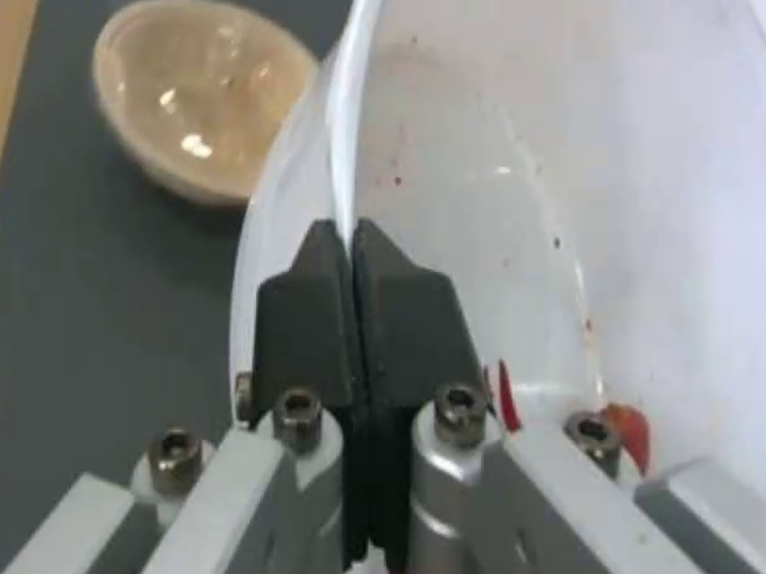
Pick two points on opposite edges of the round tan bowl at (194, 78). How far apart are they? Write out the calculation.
Real size ≈ 15.5 cm
Edges: (146, 169), (233, 6)
Size in pixels = sqrt((233 - 146)^2 + (169 - 6)^2) = 185 px
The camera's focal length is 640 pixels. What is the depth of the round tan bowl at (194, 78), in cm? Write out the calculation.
Depth = focal length * real size / size in pixels = 640 * 15.5 / 185 = 53.6 cm
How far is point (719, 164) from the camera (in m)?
0.236
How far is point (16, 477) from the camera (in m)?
0.419
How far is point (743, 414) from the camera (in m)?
0.227
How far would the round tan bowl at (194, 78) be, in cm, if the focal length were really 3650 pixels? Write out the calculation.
Depth = focal length * real size / size in pixels = 3650 * 15.5 / 185 = 305.8 cm
